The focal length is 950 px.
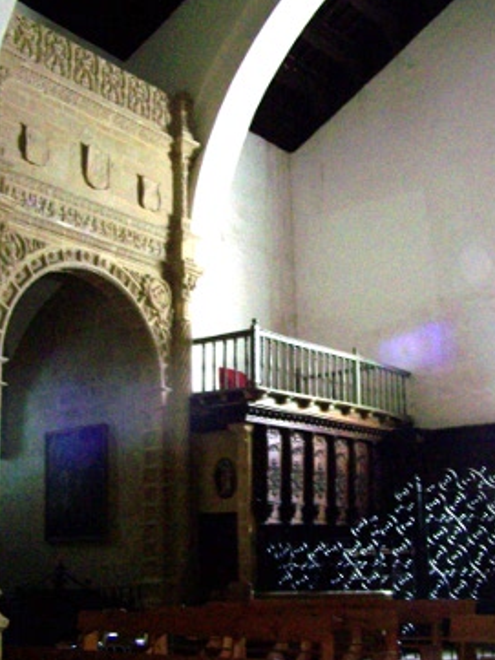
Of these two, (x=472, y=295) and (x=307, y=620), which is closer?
(x=307, y=620)

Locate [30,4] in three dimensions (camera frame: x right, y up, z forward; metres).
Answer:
(-2.86, 4.28, 12.98)

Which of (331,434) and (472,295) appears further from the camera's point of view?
(472,295)

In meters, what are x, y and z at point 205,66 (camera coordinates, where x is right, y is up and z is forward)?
(-0.55, 3.50, 12.96)

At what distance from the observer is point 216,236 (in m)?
15.6

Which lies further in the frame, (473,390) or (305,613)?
(473,390)

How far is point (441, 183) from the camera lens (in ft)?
53.6

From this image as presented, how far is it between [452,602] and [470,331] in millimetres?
9239

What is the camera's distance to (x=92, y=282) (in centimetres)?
1162

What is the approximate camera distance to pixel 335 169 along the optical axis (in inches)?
691

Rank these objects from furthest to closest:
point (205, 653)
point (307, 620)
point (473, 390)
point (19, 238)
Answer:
1. point (473, 390)
2. point (19, 238)
3. point (205, 653)
4. point (307, 620)

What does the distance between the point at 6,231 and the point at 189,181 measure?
3.37m

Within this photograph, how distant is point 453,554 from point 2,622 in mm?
5221

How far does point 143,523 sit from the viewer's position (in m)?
11.8

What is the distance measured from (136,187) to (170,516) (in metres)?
4.09

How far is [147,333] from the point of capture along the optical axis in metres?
12.1

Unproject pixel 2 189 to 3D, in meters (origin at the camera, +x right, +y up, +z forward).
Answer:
(-2.55, 1.46, 10.20)

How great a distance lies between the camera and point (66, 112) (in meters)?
11.2

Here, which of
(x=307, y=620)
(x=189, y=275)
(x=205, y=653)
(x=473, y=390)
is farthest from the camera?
(x=473, y=390)

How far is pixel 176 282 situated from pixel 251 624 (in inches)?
272

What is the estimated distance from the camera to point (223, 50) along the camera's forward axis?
504 inches

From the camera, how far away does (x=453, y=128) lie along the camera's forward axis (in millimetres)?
16390

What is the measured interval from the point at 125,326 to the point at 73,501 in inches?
101
